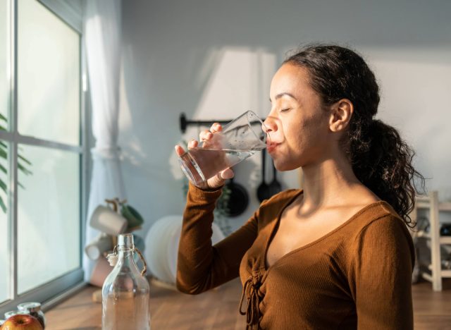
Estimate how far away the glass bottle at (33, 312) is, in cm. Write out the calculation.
Endpoints: (17, 305), (45, 325)
Actual size ~ 12.9 cm
Size in the image = sqrt((45 - 17)**2 + (325 - 305)**2) = 34 px
Focal length ~ 480 px
Distance = focal length * actual size / size in the image = 480 * 12.9 / 34 = 182.1 cm
